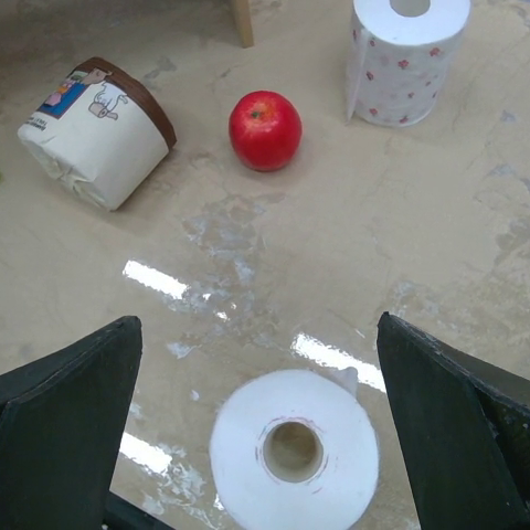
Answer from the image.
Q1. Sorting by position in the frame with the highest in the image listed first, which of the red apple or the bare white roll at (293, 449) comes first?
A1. the red apple

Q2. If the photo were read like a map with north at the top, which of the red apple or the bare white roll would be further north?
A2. the red apple

